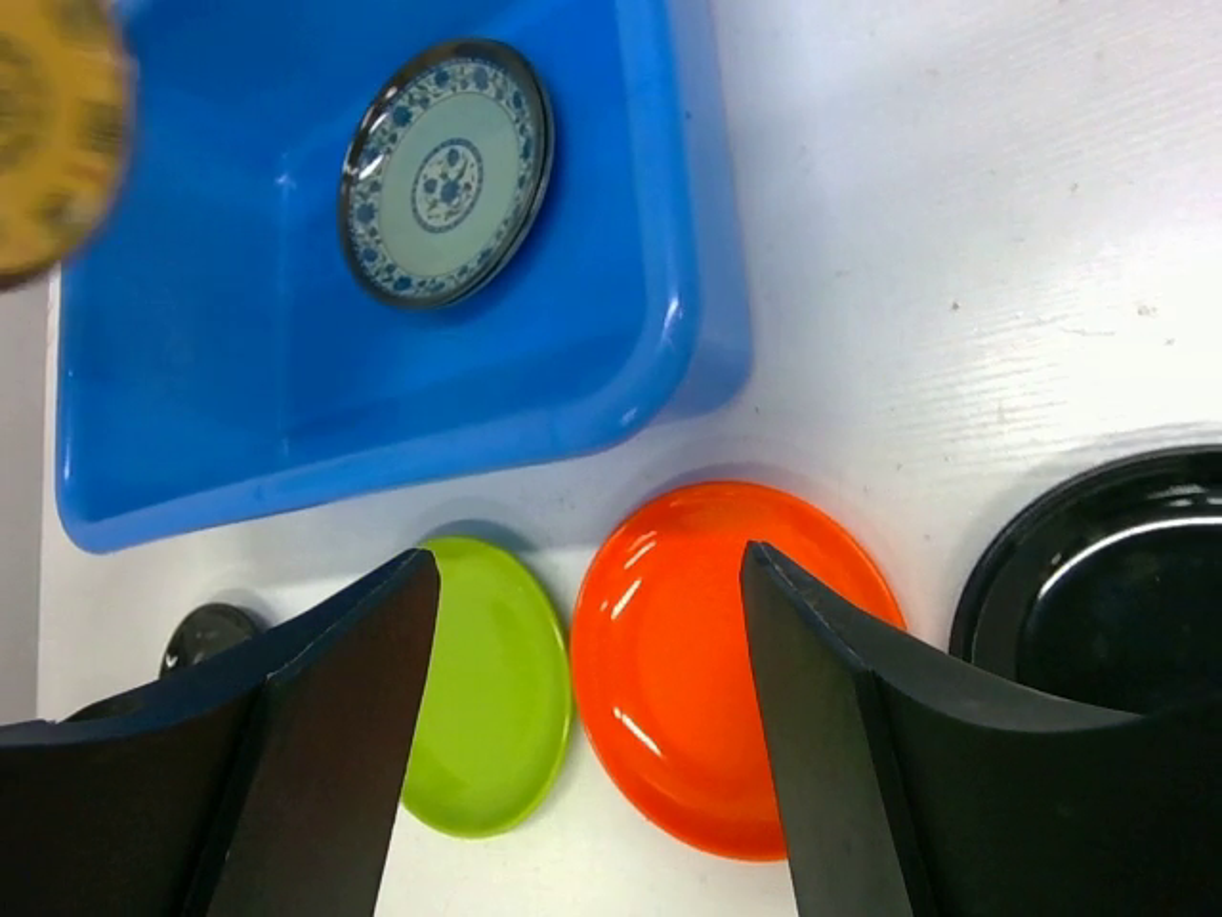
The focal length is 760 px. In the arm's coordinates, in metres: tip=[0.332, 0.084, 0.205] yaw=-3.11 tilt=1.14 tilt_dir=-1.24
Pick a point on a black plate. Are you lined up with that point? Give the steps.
Black plate: pixel (1093, 600)
Where the gripper would land if lowered straight down: (855, 576)
Offset right in the image ~ 0.080 m
Offset up in the image ~ -0.011 m
Image right, in the arm's axes = (cos(yaw), sin(yaw)) = (cos(-3.11), sin(-3.11)) = (-1.000, -0.032)
Image up, in the arm's axes = (-sin(yaw), cos(yaw)) = (0.032, -1.000)
Move = offset right * image right + offset up * image up = 0.080 * (-1.000, -0.032) + (-0.011) * (0.032, -1.000) = (-0.080, 0.008) m
Target = tip + move = (0.332, 0.084) + (-0.080, 0.008) = (0.252, 0.092) m
Distance to move = sqrt((-0.080)**2 + 0.008**2) = 0.080 m
Lined up (within 0.02 m)? 0.080 >= 0.02, so no
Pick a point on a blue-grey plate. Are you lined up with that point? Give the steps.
Blue-grey plate: pixel (447, 167)
Where the gripper would land if lowered straight down: (855, 576)
Offset right in the image ~ -0.203 m
Offset up in the image ~ 0.232 m
Image right, in the arm's axes = (cos(yaw), sin(yaw)) = (cos(-3.11), sin(-3.11)) = (-1.000, -0.032)
Image up, in the arm's axes = (-sin(yaw), cos(yaw)) = (0.032, -1.000)
Move = offset right * image right + offset up * image up = -0.203 * (-1.000, -0.032) + 0.232 * (0.032, -1.000) = (0.210, -0.226) m
Target = tip + move = (0.332, 0.084) + (0.210, -0.226) = (0.542, -0.142) m
Distance to move = sqrt(0.210**2 + (-0.226)**2) = 0.309 m
Lined up (within 0.02 m)? 0.309 >= 0.02, so no
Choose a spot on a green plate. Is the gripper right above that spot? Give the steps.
Green plate: pixel (489, 744)
Where the gripper would land if lowered straight down: (855, 576)
Offset right in the image ~ -0.190 m
Offset up in the image ~ -0.080 m
Image right, in the arm's axes = (cos(yaw), sin(yaw)) = (cos(-3.11), sin(-3.11)) = (-1.000, -0.032)
Image up, in the arm's axes = (-sin(yaw), cos(yaw)) = (0.032, -1.000)
Move = offset right * image right + offset up * image up = -0.190 * (-1.000, -0.032) + (-0.080) * (0.032, -1.000) = (0.187, 0.086) m
Target = tip + move = (0.332, 0.084) + (0.187, 0.086) = (0.519, 0.170) m
Distance to move = sqrt(0.187**2 + 0.086**2) = 0.206 m
Lined up (within 0.02 m)? 0.206 >= 0.02, so no
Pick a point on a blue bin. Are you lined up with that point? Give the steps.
Blue bin: pixel (239, 383)
Where the gripper would land if lowered straight down: (855, 576)
Offset right in the image ~ -0.368 m
Offset up in the image ~ 0.131 m
Image right, in the arm's axes = (cos(yaw), sin(yaw)) = (cos(-3.11), sin(-3.11)) = (-1.000, -0.032)
Image up, in the arm's axes = (-sin(yaw), cos(yaw)) = (0.032, -1.000)
Move = offset right * image right + offset up * image up = -0.368 * (-1.000, -0.032) + 0.131 * (0.032, -1.000) = (0.372, -0.119) m
Target = tip + move = (0.332, 0.084) + (0.372, -0.119) = (0.704, -0.035) m
Distance to move = sqrt(0.372**2 + (-0.119)**2) = 0.391 m
Lined up (within 0.02 m)? 0.391 >= 0.02, so no
